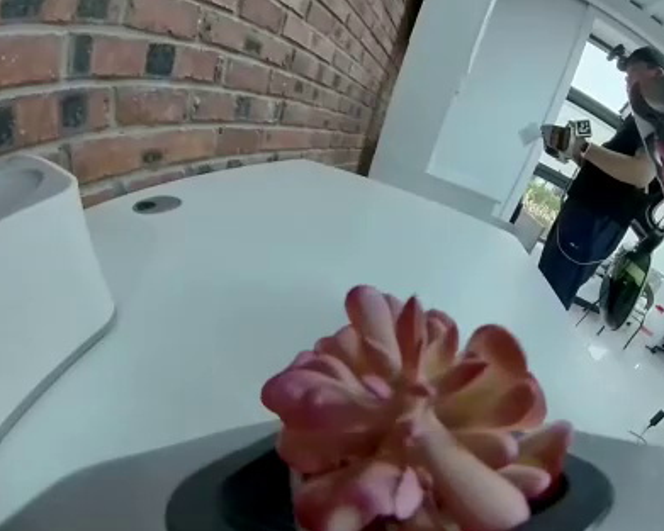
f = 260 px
Question: From the camera's viewpoint, is the point at [213, 285] closer in than the point at [174, 341]? Reply YES or NO.
Answer: NO

Question: More than 90 centimetres between the camera and the point at [241, 114]? Reply YES or NO.
Answer: NO

Question: Depth of the white table @ [284, 245] from the viewer? I need it in cm. Roughly is fine.
Answer: 26 centimetres

Question: How far is the point at [174, 341] located from the white table @ [284, 245]? I need it in cm. Roughly is fine.
Answer: 14 centimetres

Question: Say whether the point at [364, 273] is located less than 30 centimetres from the camera that shot this. Reply YES or NO.
Answer: YES

Question: Guess how far the point at [501, 224] is from the lens. I need it in cm. Roughly is fine.
Answer: 120 centimetres

Question: I want to know how far the point at [508, 182] is from the camera. I need it in cm. Roughly is fine.
Answer: 188 centimetres

